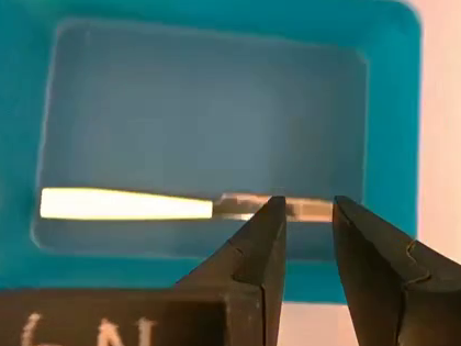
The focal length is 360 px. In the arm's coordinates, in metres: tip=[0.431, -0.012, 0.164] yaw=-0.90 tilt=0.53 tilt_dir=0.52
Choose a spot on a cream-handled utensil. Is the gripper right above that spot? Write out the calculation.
Cream-handled utensil: at (132, 204)
Spot straight below the gripper: (277, 211)
Offset right in the image ≈ -0.104 m
Offset up in the image ≈ 0.004 m
Image right, in the arm's axes = (cos(yaw), sin(yaw)) = (cos(-0.90), sin(-0.90)) = (0.622, -0.783)
Image up, in the arm's axes = (-sin(yaw), cos(yaw)) = (0.783, 0.622)
Move = offset right × image right + offset up × image up = -0.104 × (0.622, -0.783) + 0.004 × (0.783, 0.622) = (-0.062, 0.084) m
Goal = tip + move = (0.431, -0.012) + (-0.062, 0.084) = (0.369, 0.072) m
Length of the move = √((-0.062)² + 0.084²) = 0.104 m
Lined up (within 0.02 m)? 0.104 ≥ 0.02, so no
